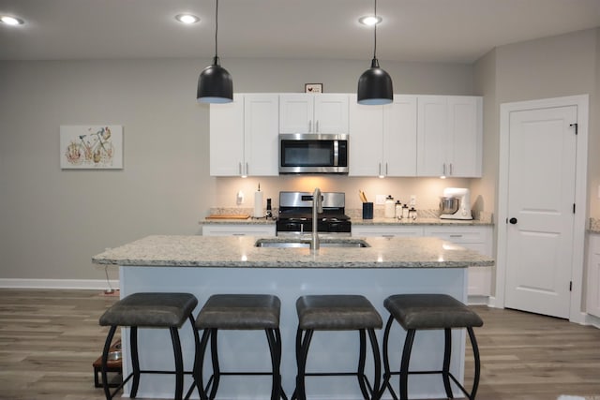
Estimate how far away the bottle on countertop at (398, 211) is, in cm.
467.2
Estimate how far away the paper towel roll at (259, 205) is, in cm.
455.1
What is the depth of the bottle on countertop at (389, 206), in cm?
467.6
